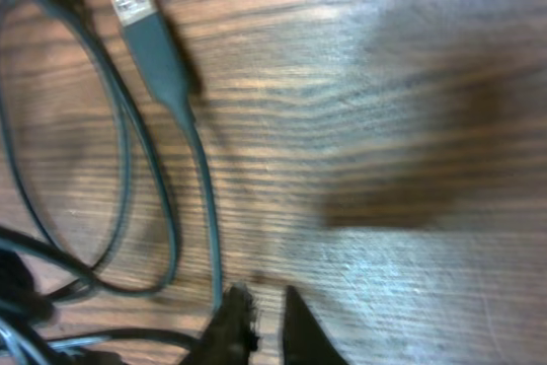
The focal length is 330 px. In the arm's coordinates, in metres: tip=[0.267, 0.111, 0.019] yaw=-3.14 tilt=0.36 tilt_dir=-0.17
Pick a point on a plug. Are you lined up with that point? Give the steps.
Plug: at (158, 56)
Going straight down, the gripper lands at: (299, 250)
Gap right in the image ≈ -0.049 m
Gap up in the image ≈ 0.066 m
Image right, in the arm's axes = (cos(yaw), sin(yaw)) = (cos(-3.14), sin(-3.14)) = (-1.000, -0.002)
Image up, in the arm's axes = (-sin(yaw), cos(yaw)) = (0.002, -1.000)
Move = gap right × image right + gap up × image up = -0.049 × (-1.000, -0.002) + 0.066 × (0.002, -1.000) = (0.049, -0.066) m
Target = tip + move = (0.267, 0.111) + (0.049, -0.066) = (0.316, 0.045) m
Distance to move = √(0.049² + (-0.066)²) = 0.082 m
Lined up (within 0.02 m)? 0.082 ≥ 0.02, so no
